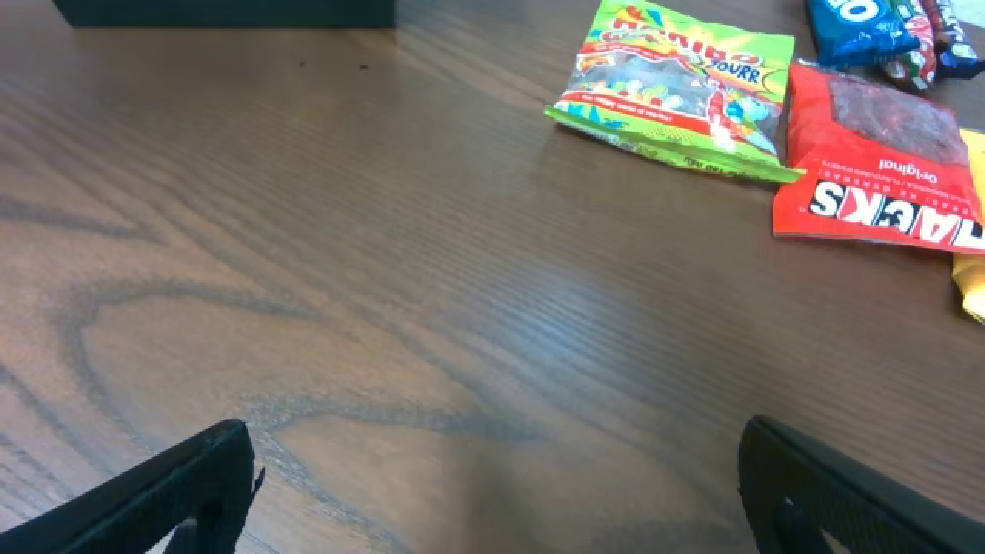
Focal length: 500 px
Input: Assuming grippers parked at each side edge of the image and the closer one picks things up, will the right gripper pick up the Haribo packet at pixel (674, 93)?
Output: yes
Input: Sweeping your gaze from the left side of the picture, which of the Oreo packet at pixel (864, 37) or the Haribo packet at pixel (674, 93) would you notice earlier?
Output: the Haribo packet
